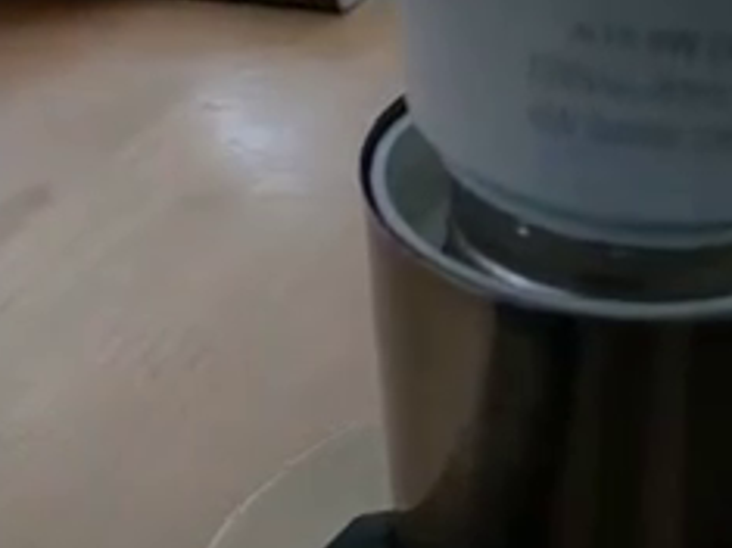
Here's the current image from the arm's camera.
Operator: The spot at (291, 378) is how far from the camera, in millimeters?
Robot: 179 millimeters.
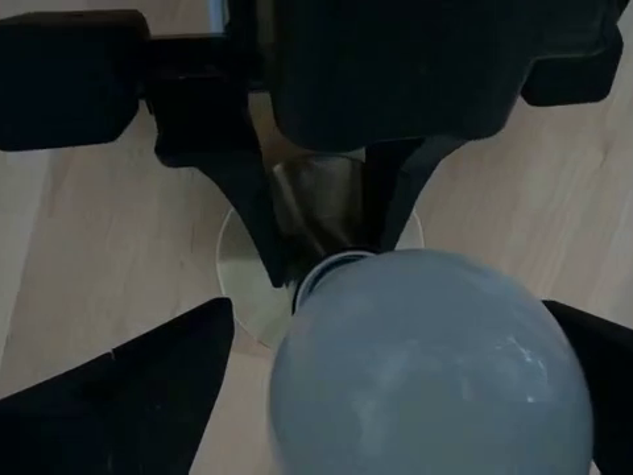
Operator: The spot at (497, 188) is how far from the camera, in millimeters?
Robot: 221 millimeters.
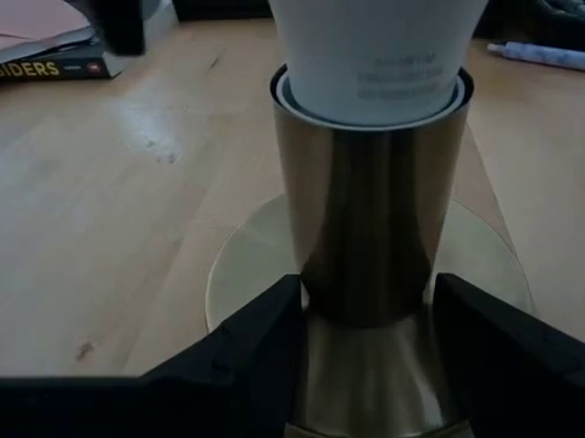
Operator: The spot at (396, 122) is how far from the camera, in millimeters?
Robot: 63 millimeters.
